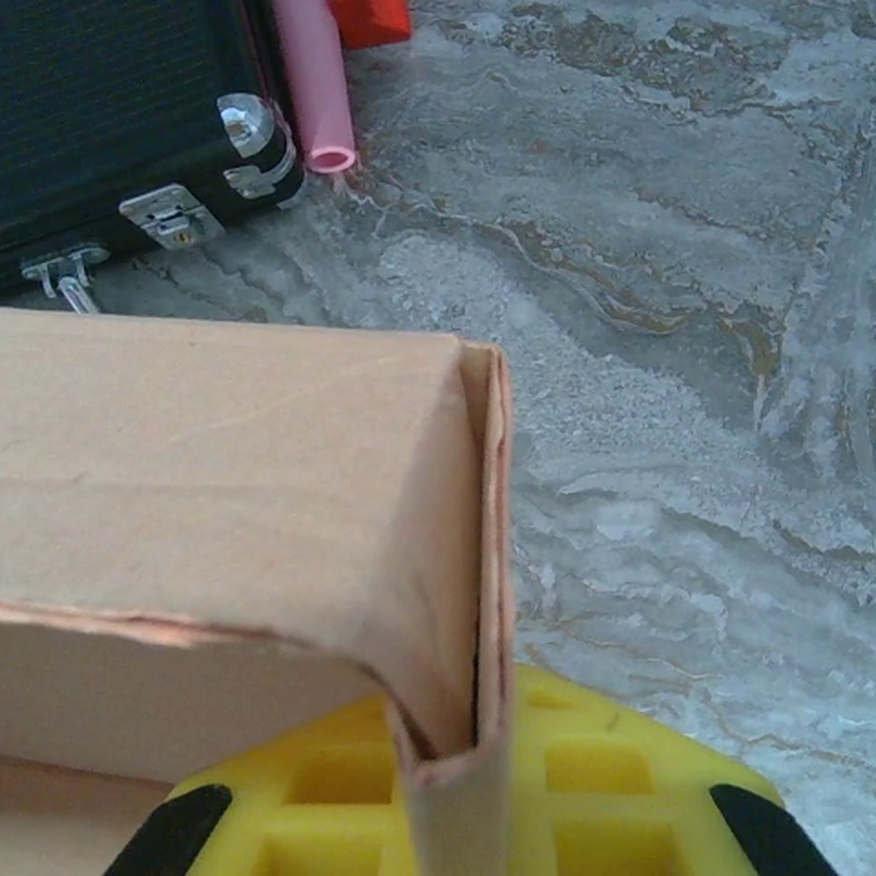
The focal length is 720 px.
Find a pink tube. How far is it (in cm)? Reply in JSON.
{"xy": [309, 37], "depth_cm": 29.4}
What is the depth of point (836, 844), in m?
0.248
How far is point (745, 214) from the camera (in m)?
0.288
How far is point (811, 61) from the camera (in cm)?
29.5
